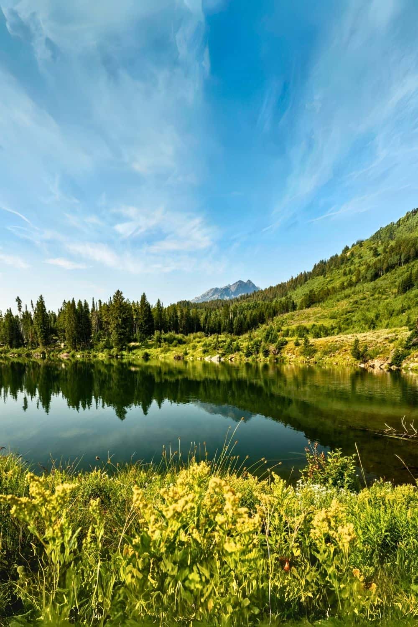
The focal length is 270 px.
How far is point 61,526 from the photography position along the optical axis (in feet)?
6.79

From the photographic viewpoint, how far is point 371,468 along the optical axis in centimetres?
1369

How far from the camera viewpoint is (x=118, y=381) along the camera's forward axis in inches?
1654

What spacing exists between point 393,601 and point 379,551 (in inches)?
79.6

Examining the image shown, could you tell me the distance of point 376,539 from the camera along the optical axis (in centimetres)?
446

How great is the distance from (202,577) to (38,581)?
1.55 metres

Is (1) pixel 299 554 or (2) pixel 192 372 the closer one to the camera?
(1) pixel 299 554

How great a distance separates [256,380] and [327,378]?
10616 millimetres

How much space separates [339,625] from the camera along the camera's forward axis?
6.56 ft

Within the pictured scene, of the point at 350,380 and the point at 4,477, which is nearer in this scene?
the point at 4,477

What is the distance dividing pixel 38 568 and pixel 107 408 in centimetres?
2560

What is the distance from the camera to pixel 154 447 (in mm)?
16656

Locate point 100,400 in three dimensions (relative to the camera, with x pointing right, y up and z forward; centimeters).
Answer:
(-1226, -977, 3000)

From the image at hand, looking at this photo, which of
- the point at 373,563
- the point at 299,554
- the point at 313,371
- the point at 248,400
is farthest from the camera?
the point at 313,371

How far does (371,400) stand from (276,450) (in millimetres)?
16817

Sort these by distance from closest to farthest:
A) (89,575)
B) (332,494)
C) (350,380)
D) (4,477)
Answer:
(89,575), (4,477), (332,494), (350,380)

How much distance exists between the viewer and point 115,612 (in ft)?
6.43

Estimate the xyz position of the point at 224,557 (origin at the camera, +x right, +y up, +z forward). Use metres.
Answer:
(0.12, -1.97, 2.15)

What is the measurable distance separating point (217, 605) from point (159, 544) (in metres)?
0.63

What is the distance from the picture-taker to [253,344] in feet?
247

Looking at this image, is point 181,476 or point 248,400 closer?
point 181,476

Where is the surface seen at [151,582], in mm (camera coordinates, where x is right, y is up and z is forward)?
(-463, -2149, 2129)

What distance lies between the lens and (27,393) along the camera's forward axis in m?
33.4
